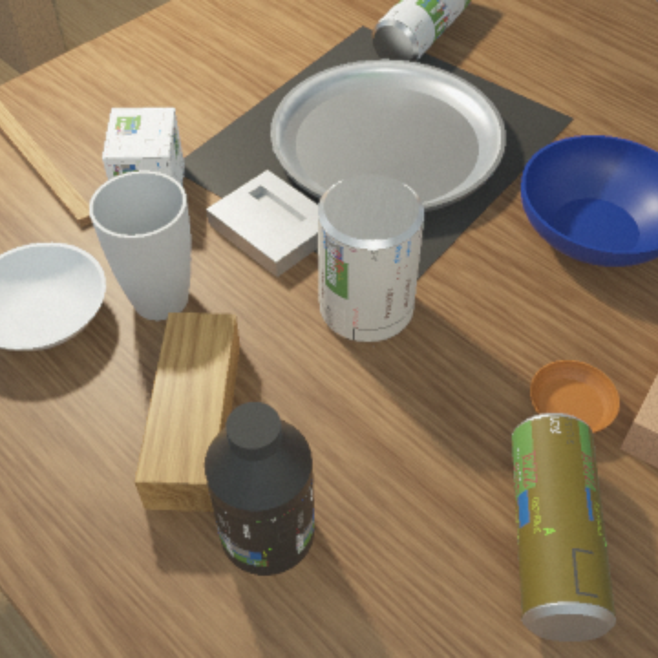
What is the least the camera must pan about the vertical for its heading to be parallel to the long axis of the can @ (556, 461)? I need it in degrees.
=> 5
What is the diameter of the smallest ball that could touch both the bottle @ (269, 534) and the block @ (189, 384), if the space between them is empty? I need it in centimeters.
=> 0.5
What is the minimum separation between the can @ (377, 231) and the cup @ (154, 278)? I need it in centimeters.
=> 9.4
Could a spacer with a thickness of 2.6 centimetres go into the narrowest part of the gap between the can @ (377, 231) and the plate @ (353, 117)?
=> Yes
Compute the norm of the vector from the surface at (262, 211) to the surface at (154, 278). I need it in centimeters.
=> 13.7
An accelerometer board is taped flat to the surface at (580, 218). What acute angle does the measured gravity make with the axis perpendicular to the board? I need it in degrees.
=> 0
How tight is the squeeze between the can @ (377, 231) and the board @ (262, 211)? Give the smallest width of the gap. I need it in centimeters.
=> 3.7
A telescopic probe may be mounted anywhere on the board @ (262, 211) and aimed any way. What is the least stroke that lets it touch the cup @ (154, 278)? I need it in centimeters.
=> 5.4
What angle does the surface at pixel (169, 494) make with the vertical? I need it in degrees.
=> 0
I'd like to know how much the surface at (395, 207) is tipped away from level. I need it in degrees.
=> 0
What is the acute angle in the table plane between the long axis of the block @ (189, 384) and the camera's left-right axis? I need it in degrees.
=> 88
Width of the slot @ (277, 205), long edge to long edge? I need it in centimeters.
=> 1.5
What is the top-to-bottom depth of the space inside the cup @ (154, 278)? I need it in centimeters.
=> 10.2
